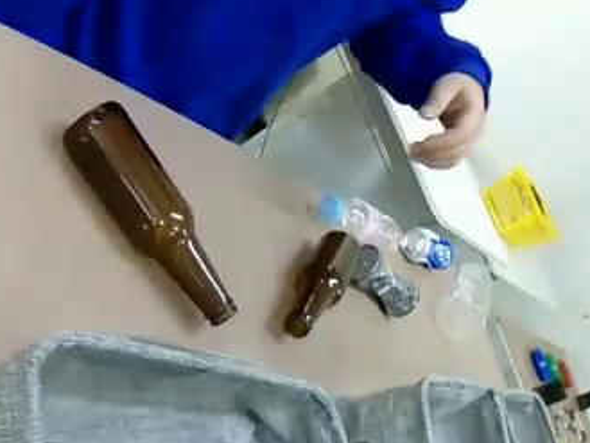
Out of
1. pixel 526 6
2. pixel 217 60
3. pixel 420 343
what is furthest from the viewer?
pixel 526 6

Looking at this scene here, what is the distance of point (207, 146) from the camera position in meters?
0.686

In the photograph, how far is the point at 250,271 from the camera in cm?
63.2

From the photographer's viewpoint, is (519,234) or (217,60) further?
(519,234)

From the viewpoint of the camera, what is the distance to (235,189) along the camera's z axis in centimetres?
69.1

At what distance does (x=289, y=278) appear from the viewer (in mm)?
693

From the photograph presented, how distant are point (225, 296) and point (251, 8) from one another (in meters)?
0.293

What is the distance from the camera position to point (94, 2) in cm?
58.4

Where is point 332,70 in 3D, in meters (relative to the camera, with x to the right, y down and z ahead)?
(0.137, -0.544, 2.301)

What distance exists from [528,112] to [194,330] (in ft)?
7.635

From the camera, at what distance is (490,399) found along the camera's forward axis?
74.5 cm

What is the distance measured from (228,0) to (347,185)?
165.9 centimetres

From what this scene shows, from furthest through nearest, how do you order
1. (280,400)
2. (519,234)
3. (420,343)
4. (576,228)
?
(576,228) > (519,234) > (420,343) > (280,400)

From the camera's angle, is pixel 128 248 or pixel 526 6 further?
pixel 526 6

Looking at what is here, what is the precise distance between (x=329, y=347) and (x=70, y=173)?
1.128 ft

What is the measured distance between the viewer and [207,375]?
15.84 inches

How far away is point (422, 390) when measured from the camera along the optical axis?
0.525m

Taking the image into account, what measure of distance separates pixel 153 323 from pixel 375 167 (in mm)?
1741

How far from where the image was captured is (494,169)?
2867 mm

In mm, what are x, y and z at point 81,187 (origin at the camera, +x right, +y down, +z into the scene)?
(-165, -29, 487)

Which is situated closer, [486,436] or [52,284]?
[52,284]

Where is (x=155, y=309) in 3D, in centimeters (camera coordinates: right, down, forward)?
(-10.8, 6.7, 48.9)

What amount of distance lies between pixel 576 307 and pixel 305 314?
3.240 meters
